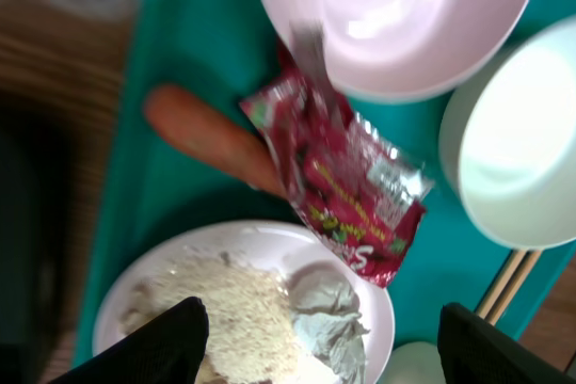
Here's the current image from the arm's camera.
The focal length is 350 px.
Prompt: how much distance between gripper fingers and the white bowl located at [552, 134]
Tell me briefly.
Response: 20.6 cm away.

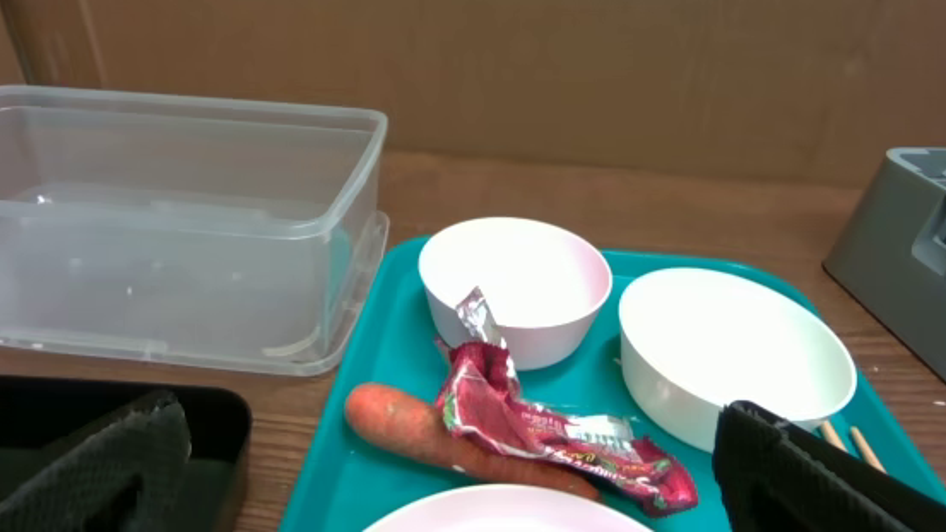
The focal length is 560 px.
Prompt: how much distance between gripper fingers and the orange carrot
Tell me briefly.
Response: 18.4 cm away.

